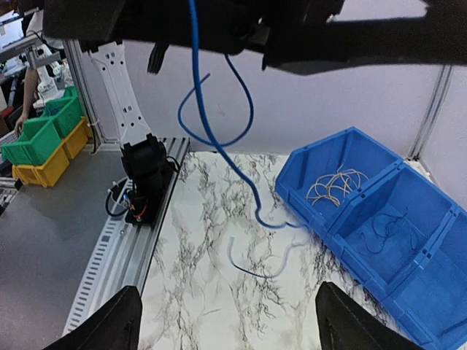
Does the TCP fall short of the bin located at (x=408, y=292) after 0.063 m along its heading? yes
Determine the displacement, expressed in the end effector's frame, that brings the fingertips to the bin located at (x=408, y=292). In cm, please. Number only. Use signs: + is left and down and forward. (-33.0, 25.5, 14.7)
